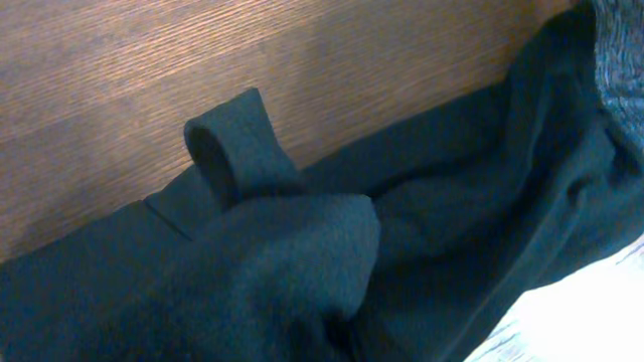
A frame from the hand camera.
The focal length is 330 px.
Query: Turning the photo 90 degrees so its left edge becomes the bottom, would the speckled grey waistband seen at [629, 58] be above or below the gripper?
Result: Above
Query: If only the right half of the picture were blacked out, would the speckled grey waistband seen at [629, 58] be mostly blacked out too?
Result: Yes
